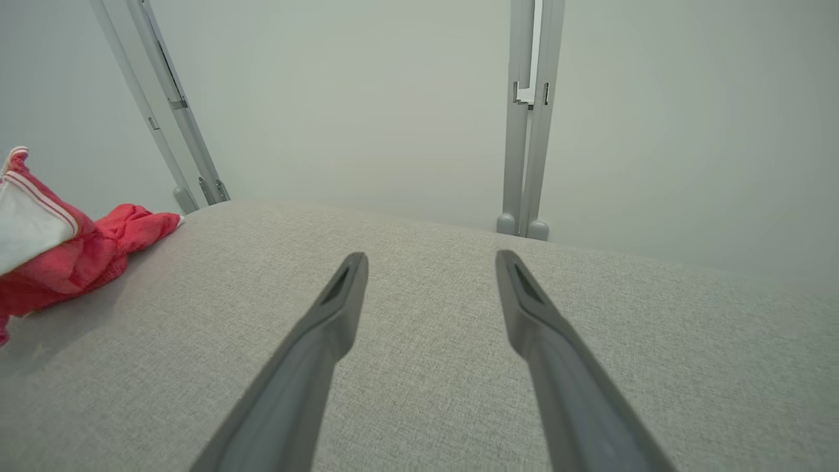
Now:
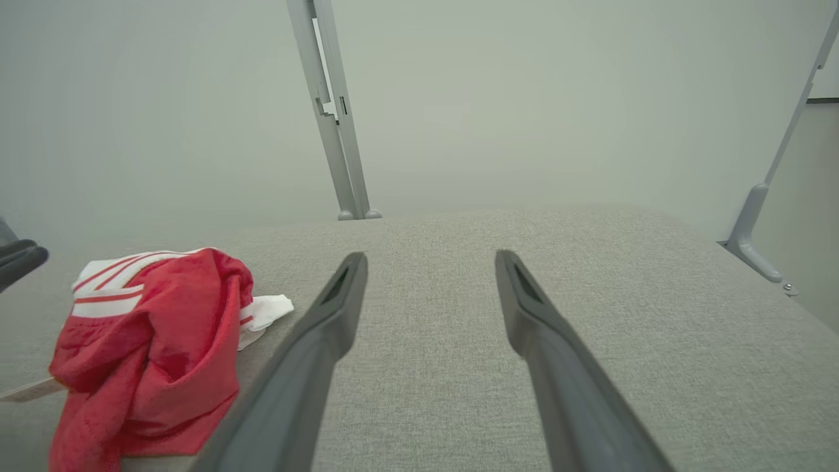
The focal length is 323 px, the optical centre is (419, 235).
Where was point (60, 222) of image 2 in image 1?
[250, 168]
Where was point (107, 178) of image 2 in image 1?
[293, 137]
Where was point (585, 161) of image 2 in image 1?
out of view
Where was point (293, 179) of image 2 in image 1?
[460, 169]
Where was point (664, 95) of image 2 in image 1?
out of view
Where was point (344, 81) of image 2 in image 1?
[555, 65]
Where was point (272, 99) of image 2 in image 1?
[463, 78]
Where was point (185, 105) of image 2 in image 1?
[374, 77]
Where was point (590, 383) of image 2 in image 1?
on the gripper
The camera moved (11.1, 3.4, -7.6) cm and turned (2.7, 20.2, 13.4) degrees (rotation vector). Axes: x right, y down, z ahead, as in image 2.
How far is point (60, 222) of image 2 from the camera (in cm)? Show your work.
Same point in image 1: (250, 168)
Lens distortion: too large to triangulate
Depth by eye ≈ 84.2 cm
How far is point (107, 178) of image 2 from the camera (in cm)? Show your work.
Same point in image 1: (293, 137)
Lens distortion: too large to triangulate
Depth by eye ≈ 77.1 cm
